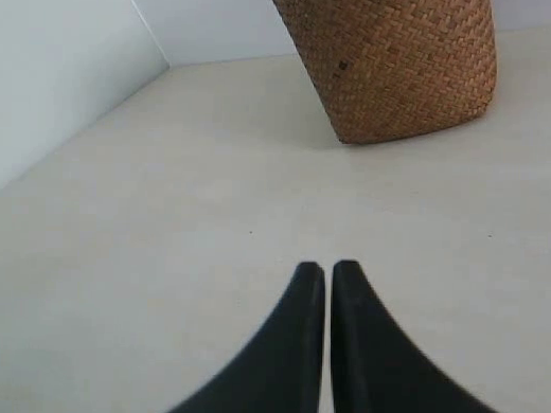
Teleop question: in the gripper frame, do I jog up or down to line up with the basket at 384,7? Move the gripper up.
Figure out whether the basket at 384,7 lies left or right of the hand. Right, no doubt.
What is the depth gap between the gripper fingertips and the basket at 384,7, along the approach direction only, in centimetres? About 37.5 centimetres, forward only.
